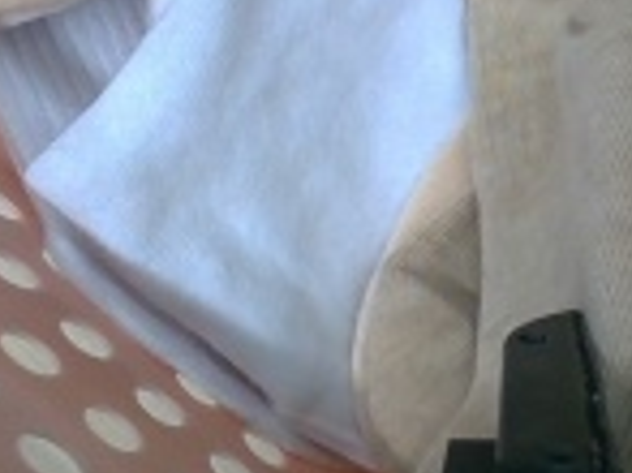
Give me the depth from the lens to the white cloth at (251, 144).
15.7 cm.
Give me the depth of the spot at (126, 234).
15.0 cm.
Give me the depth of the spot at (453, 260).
16.0 cm.
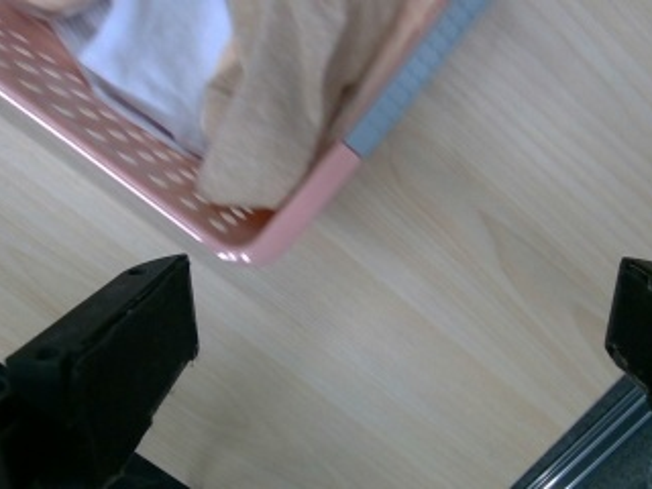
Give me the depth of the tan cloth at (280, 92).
20.1 cm.
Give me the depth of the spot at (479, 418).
28.1 cm.
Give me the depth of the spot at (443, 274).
26.3 cm.
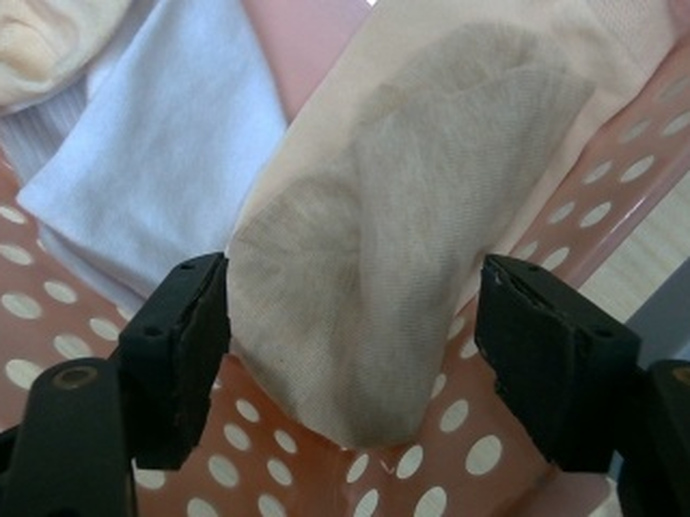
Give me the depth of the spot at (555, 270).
11.9 cm.
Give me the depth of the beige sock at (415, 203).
11.1 cm.
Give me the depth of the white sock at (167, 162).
12.6 cm.
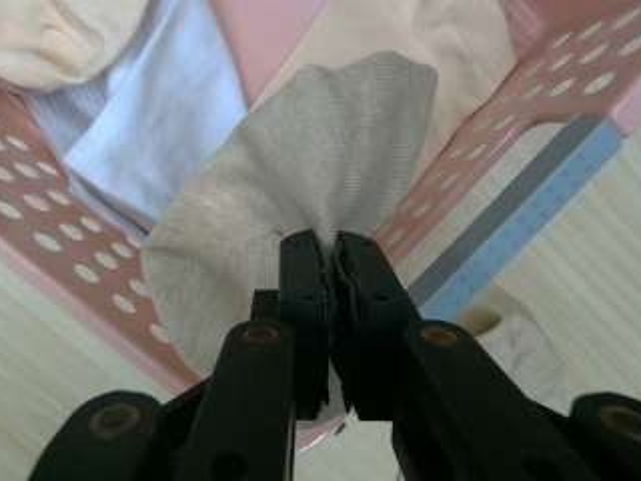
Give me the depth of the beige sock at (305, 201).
12.2 cm.
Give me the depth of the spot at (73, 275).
12.5 cm.
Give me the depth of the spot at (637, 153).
22.2 cm.
